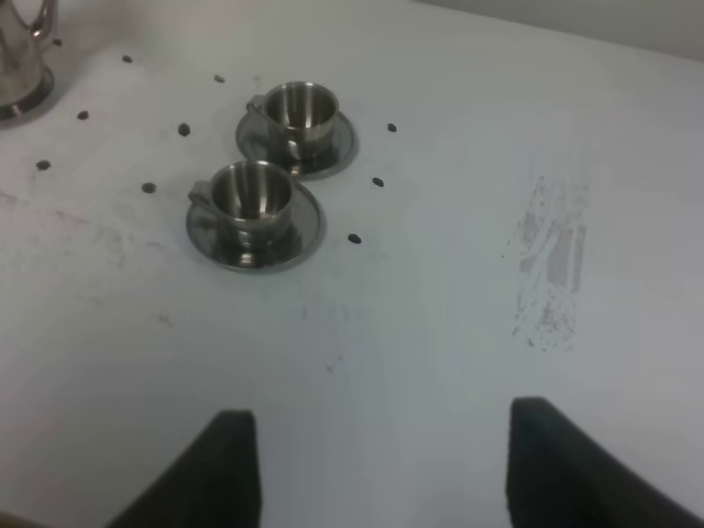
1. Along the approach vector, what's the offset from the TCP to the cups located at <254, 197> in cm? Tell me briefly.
35 centimeters in the pointing direction.
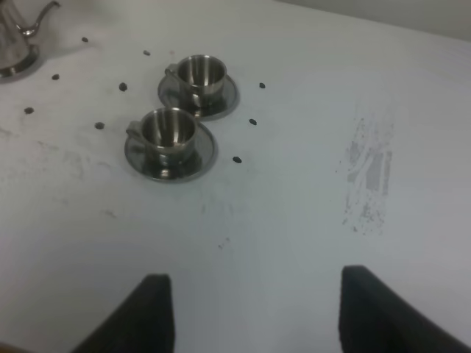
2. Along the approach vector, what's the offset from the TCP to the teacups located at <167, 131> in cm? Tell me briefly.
35 centimeters in the pointing direction.
